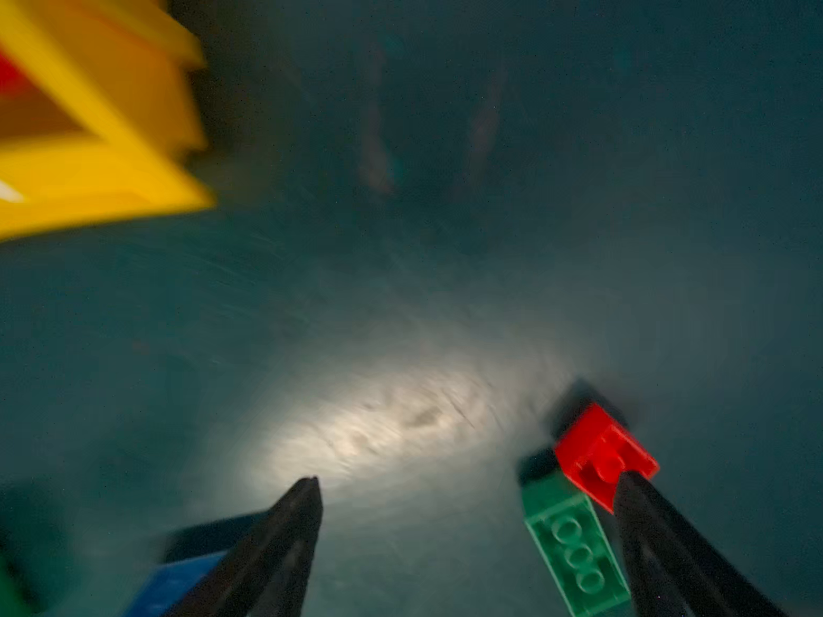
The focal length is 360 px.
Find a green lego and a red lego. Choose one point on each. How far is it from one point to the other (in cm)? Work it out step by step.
Green lego: pixel (560, 518), depth ≈ 17.6 cm
Red lego: pixel (599, 449), depth ≈ 17.2 cm
Offset across the image ≈ 3.8 cm
Depth offset = 17.6 - 17.2 = 0.4 cm
Total distance = √(offset across the image² + depth offset²) = √(3.8² + 0.4²) = 3.8 cm
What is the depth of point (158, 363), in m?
0.172
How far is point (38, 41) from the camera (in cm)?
8.1
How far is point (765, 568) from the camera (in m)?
0.215
